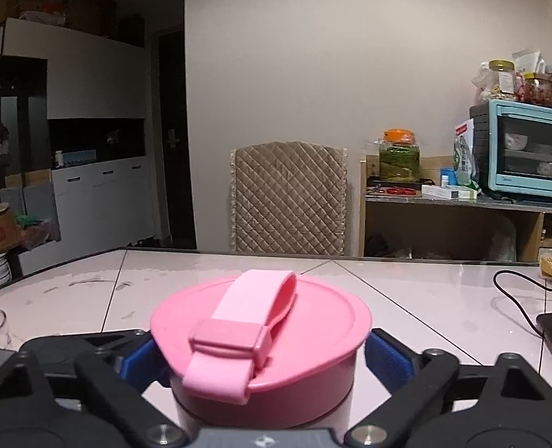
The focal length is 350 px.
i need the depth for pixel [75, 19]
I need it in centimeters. 190 centimetres
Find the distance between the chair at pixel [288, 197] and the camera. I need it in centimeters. 122 centimetres
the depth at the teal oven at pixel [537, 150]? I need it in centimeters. 86 centimetres
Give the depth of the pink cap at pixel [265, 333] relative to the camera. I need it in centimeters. 10 centimetres
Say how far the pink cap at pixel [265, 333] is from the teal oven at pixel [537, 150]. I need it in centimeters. 116 centimetres
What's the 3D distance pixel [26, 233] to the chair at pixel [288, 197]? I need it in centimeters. 168 centimetres
